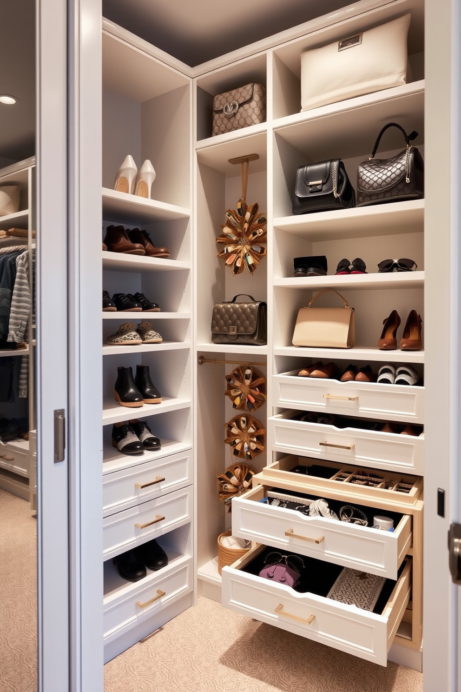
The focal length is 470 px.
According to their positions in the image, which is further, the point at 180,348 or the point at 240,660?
the point at 180,348

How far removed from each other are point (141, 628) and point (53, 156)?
188 cm

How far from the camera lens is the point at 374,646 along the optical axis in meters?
1.45

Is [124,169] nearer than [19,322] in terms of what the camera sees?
No

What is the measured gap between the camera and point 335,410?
1.89 meters

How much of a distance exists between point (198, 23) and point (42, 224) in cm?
152

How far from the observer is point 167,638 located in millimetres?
2014

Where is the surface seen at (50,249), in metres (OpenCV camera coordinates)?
(-0.49, -0.26, 1.27)

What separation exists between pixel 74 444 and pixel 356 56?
171cm

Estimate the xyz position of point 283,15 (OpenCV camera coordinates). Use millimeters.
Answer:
(238, -1495, 2131)

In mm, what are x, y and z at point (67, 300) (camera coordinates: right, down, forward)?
(-456, -128, 1320)

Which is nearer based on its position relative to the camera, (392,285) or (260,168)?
(392,285)

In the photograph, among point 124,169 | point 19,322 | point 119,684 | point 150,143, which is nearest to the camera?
point 19,322

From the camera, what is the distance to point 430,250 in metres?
0.92

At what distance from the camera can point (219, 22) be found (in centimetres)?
216

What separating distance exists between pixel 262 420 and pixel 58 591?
1.42 meters

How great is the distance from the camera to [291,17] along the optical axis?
7.07ft

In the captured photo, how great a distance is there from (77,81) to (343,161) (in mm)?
1482

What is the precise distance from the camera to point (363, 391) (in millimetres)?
1830

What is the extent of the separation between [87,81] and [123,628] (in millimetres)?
1949

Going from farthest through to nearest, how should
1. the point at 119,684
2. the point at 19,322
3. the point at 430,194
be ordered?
the point at 119,684
the point at 19,322
the point at 430,194

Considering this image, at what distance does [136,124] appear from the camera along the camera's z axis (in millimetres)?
2441

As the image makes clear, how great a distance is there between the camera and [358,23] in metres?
1.79
